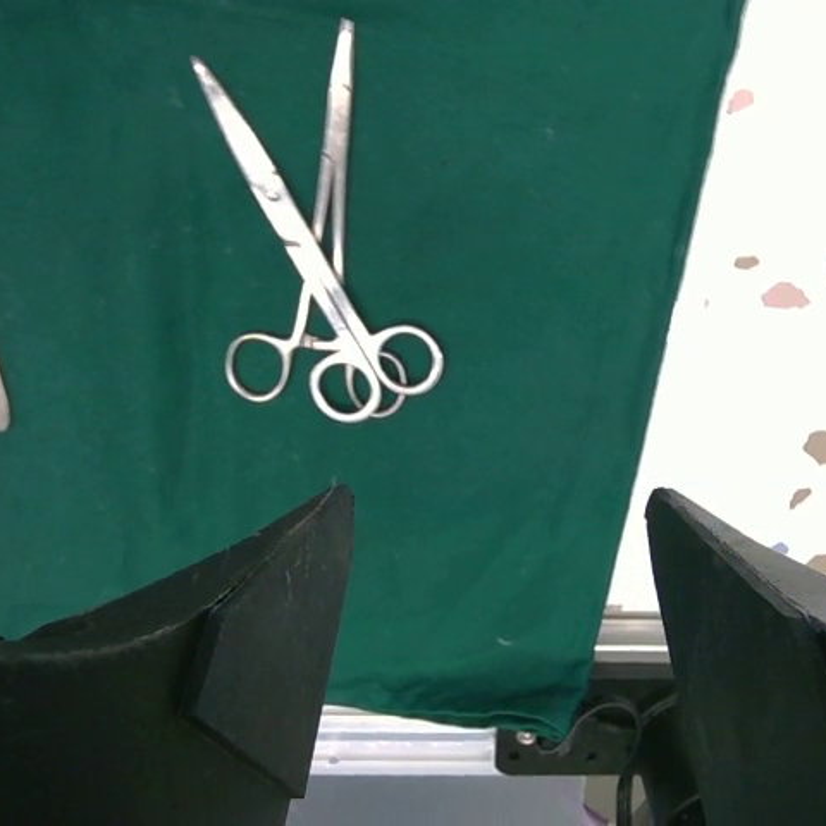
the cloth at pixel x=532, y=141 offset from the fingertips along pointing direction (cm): 14.8
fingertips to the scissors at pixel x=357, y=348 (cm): 13.7
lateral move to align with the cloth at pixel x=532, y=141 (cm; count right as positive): 1.1
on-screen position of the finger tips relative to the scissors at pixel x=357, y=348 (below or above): below
